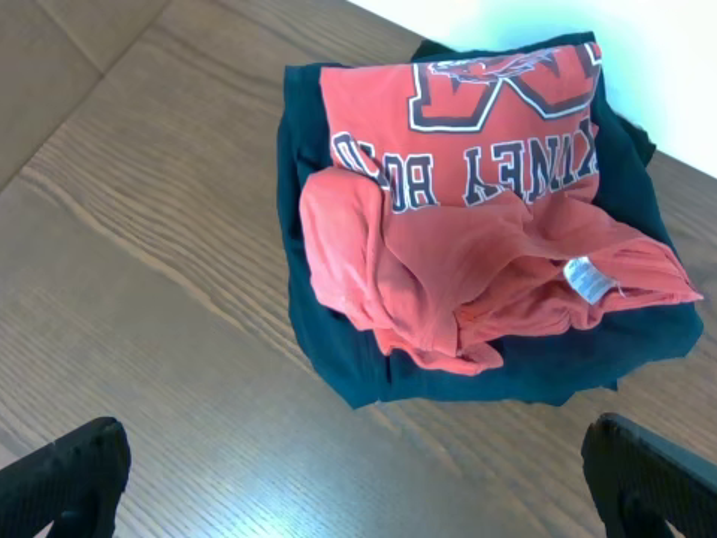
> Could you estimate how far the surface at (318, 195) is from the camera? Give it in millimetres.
Roughly 311 millimetres from the viewpoint.
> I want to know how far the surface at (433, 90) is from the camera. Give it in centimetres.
I'd say 34.5 centimetres.
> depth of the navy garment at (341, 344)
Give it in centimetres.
Its depth is about 31.3 centimetres.
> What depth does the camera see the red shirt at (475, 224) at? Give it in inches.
That's 12.1 inches.
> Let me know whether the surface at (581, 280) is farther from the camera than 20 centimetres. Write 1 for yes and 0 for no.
1
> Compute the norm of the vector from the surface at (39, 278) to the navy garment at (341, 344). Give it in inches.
Approximately 13.0 inches.
